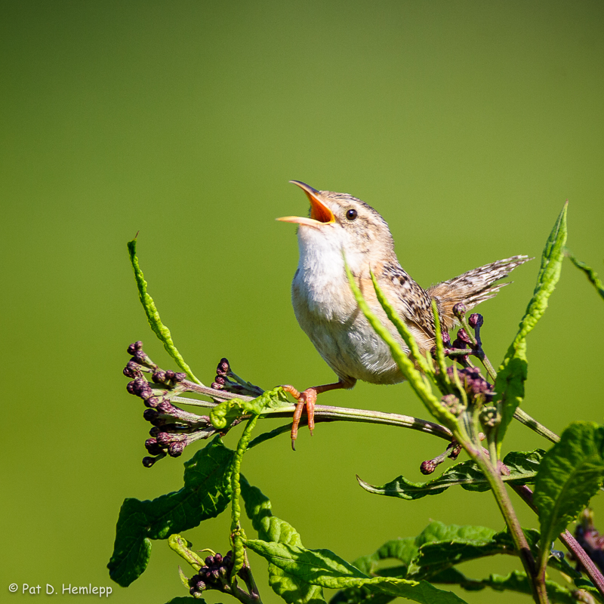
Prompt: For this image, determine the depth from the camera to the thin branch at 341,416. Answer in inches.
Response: Its depth is about 14.3 inches.

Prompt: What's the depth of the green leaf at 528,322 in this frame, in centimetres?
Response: Estimated at 32.9 centimetres.

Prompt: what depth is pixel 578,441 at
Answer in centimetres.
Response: About 31.0 centimetres from the camera.

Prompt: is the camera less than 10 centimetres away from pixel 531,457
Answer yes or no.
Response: No.

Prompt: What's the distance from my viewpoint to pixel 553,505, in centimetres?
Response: The camera is 32.4 centimetres from pixel 553,505.

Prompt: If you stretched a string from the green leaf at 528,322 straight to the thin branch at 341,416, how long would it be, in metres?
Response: Just about 0.083 metres.

